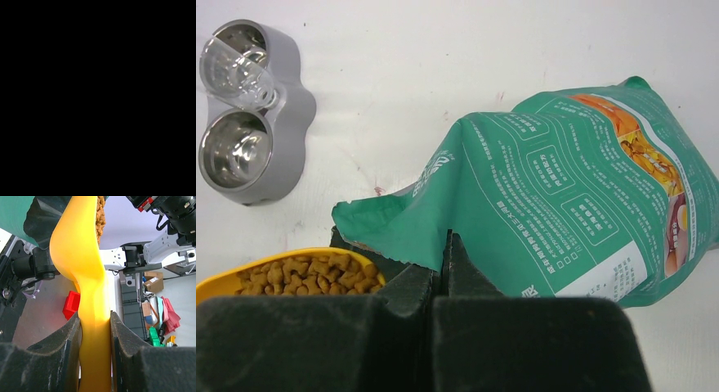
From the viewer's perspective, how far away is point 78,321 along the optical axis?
0.390 ft

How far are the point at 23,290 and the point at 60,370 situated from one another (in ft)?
1.617

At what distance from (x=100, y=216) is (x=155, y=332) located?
2438 mm

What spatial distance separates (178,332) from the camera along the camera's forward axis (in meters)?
2.595

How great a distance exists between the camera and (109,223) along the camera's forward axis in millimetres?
707

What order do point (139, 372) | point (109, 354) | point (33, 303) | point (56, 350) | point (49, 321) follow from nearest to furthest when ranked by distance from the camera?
point (139, 372) → point (56, 350) → point (109, 354) → point (33, 303) → point (49, 321)

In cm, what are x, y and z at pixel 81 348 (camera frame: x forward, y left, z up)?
(11.2, 1.1, -3.6)

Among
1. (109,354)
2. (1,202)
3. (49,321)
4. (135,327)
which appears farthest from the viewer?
(135,327)

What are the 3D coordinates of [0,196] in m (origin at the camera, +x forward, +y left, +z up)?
(0.167, 0.095, 0.095)

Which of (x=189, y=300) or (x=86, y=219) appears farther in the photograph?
(x=189, y=300)

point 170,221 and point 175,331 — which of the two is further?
point 175,331

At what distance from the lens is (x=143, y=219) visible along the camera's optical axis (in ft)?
2.267

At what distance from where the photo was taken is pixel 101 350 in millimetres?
115

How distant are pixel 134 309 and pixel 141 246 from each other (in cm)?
217.8

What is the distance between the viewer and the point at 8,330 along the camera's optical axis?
437mm

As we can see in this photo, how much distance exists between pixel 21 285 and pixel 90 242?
433 mm

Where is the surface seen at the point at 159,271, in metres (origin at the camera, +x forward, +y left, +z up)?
(3.072, -1.131, 0.422)

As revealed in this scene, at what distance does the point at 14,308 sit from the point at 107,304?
0.417 meters

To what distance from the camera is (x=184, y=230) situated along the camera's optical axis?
27.3cm

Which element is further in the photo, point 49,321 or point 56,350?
point 49,321

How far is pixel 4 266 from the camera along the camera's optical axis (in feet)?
1.488

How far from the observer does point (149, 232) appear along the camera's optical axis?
2.452ft

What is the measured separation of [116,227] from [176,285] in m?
2.751
